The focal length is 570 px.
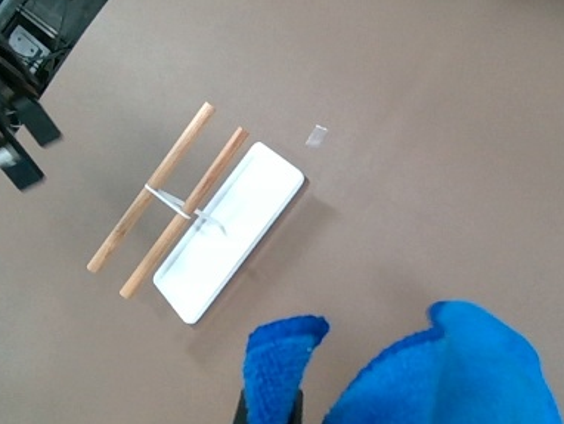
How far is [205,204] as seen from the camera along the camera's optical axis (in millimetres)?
815

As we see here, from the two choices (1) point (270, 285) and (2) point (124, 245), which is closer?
(1) point (270, 285)

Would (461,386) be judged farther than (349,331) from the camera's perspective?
No

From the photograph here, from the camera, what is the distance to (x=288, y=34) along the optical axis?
85.7cm

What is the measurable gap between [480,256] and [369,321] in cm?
13.5

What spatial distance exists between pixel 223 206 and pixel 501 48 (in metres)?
0.403

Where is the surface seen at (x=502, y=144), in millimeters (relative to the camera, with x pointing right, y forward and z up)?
(236, 598, 72)

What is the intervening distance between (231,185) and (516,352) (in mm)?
595

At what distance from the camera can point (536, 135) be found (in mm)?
580

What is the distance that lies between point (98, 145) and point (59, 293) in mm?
269

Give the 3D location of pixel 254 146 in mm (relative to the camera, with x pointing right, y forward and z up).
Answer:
(-37, 795, 90)

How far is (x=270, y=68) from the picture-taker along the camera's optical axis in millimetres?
851

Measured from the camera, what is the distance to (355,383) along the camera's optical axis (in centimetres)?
19.8

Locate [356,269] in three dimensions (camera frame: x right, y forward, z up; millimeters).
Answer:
(84, 640, -65)

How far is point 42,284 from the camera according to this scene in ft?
3.141

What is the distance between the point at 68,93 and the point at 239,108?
0.478 meters

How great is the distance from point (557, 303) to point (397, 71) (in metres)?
0.350

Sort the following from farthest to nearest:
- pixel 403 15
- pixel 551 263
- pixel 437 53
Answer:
1. pixel 403 15
2. pixel 437 53
3. pixel 551 263

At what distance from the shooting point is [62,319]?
89.2 centimetres

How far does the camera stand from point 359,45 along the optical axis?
2.525ft

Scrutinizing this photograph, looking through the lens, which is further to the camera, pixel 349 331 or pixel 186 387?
pixel 186 387

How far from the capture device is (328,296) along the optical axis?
2.119 ft

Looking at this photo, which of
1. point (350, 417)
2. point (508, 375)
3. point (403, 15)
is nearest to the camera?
point (350, 417)
